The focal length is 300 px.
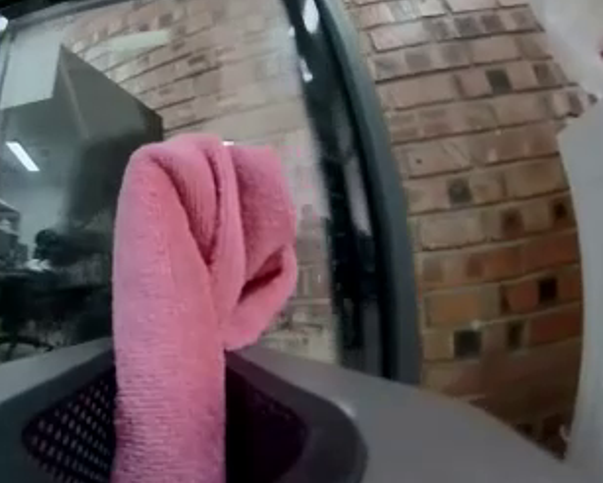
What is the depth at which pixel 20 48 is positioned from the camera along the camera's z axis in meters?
0.17

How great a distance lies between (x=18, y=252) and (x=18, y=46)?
0.746 feet

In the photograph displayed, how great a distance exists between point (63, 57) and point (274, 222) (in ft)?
0.89

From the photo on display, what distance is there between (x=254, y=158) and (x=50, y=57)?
0.27 m

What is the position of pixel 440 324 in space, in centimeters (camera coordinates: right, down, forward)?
(22.6, 13.3, 49.9)

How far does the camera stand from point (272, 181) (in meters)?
0.11

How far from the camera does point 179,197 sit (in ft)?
0.28

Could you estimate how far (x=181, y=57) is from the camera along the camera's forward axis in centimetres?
20.7

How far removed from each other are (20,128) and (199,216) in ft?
0.80

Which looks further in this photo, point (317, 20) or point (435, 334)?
point (435, 334)

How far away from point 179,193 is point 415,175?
1.607 feet

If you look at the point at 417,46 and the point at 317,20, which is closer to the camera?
the point at 317,20

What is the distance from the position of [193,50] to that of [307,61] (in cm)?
9.8

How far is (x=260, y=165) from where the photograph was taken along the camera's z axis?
10.6cm

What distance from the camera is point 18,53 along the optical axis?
16.6 cm

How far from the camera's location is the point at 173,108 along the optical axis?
0.20 m

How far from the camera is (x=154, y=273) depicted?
2.93 inches

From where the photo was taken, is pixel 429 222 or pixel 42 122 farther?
pixel 429 222

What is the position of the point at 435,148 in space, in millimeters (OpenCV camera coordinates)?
(230, -146, 505)

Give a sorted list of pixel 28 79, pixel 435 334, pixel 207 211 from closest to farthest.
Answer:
pixel 207 211, pixel 28 79, pixel 435 334

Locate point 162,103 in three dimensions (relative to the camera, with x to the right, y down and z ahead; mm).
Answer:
(-106, -112, 202)

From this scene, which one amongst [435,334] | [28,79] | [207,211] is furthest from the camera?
[435,334]

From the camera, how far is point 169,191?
82 millimetres
